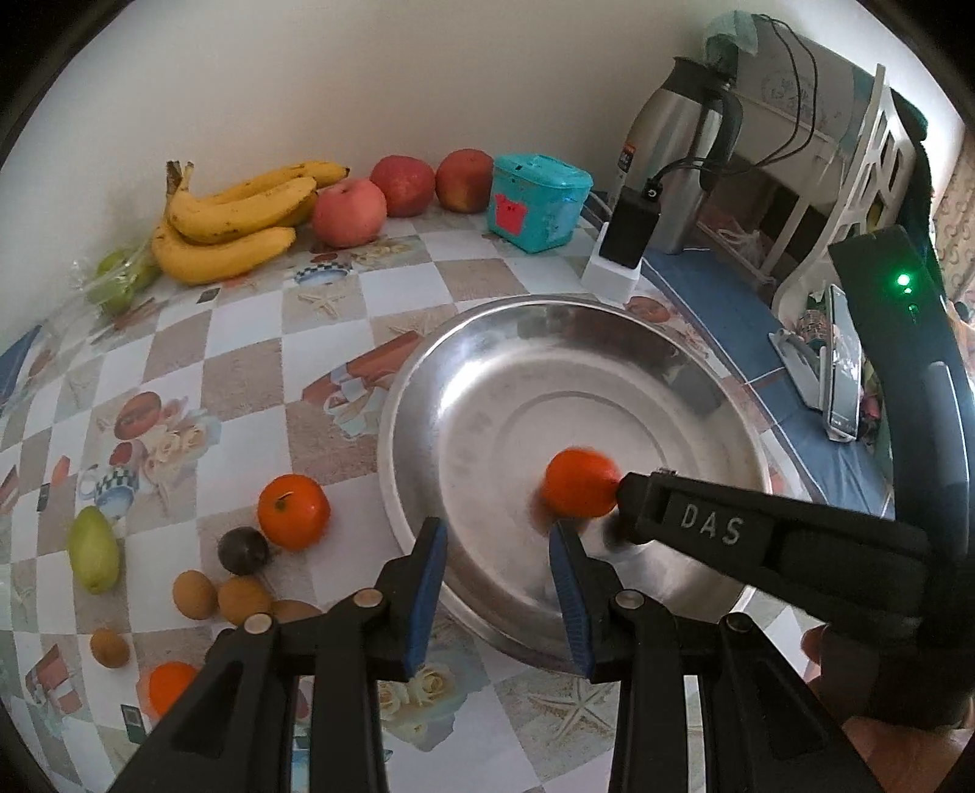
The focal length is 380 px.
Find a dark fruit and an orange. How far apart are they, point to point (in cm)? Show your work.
Dark fruit: at (242, 551), depth ≈ 13.9 cm
Orange: at (579, 488), depth ≈ 17.4 cm
Gap in the image plane ≈ 16.0 cm
Depth gap = 17.4 − 13.9 = 3.5 cm
Distance = √(gap in the image plane² + depth gap²) = √(16.0² + 3.5²) = 16.4 cm
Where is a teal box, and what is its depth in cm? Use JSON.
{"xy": [537, 202], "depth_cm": 29.2}
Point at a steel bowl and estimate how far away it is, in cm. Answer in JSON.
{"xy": [427, 391], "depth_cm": 20.5}
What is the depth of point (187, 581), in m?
0.125
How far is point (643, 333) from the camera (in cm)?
25.2
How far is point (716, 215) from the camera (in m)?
0.486
